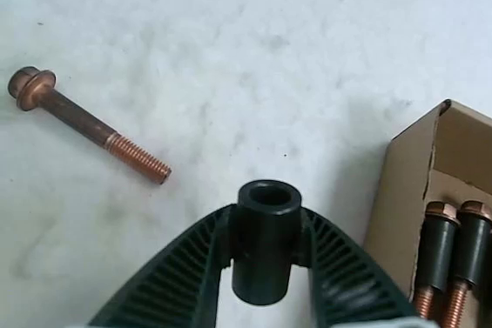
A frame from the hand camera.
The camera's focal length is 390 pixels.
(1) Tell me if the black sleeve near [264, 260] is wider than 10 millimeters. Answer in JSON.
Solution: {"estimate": true}
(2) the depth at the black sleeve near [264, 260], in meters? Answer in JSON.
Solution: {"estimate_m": 0.125}
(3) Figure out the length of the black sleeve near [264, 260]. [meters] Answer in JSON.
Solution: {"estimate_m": 0.043}
